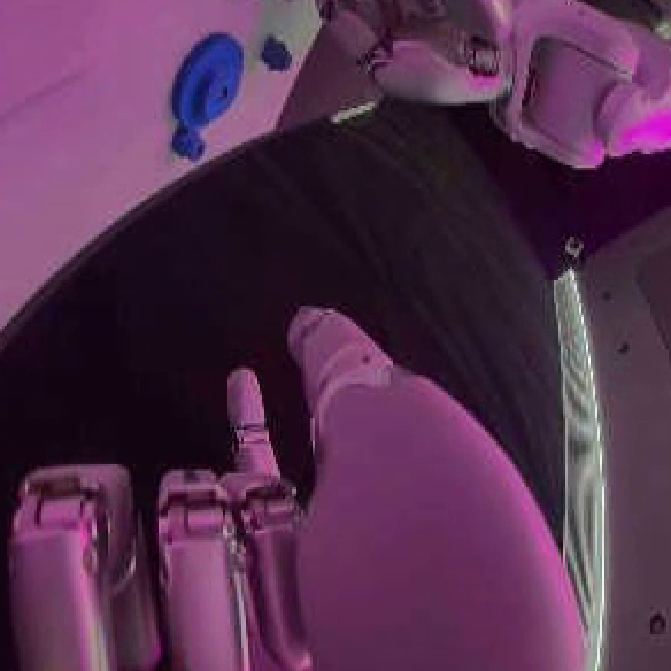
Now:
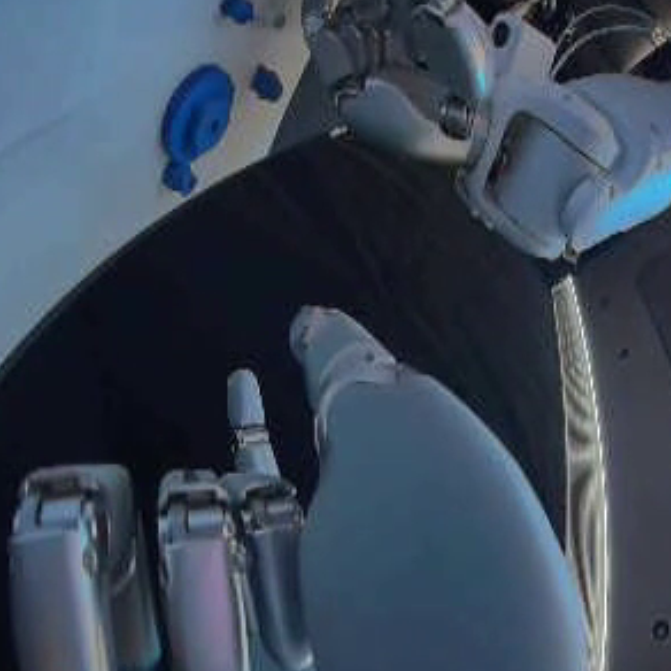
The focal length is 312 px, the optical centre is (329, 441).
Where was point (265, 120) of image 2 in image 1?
[274, 91]
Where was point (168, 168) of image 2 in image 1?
[178, 134]
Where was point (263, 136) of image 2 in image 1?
[271, 108]
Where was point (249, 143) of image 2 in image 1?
[257, 114]
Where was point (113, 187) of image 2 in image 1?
[123, 148]
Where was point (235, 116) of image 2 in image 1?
[244, 85]
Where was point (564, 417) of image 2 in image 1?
[563, 412]
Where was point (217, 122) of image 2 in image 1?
[226, 90]
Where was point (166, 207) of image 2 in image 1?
[175, 174]
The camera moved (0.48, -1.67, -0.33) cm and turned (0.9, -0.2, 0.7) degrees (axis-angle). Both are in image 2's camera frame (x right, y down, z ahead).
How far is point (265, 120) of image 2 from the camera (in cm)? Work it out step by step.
Match in image 1: (274, 91)
Lens distortion: too large to triangulate
Estimated depth ≈ 24.9 cm
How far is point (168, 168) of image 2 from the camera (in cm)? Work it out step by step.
Match in image 1: (178, 134)
Lens distortion: too large to triangulate
Estimated depth ≈ 18.1 cm
